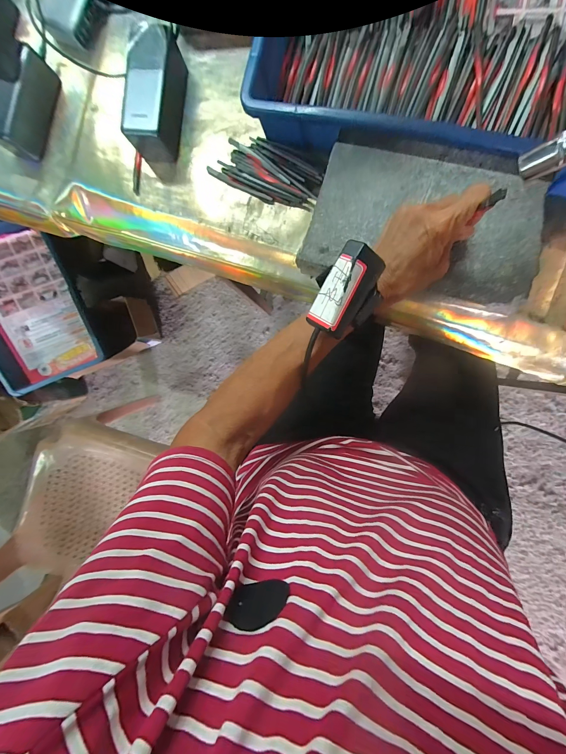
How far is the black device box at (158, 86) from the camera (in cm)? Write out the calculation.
Edge pixels: (162, 23), (149, 165)
True size ~ 18.1 cm
Size in the image = sqrt((162 - 149)**2 + (165 - 23)**2) = 143 px
Focal length ~ 280 px
Depth = focal length * true size / size in the image = 280 * 18.1 / 143 = 35.4 cm
